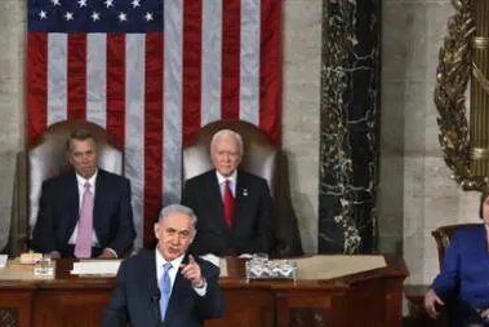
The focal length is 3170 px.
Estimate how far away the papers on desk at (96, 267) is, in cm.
1898.4
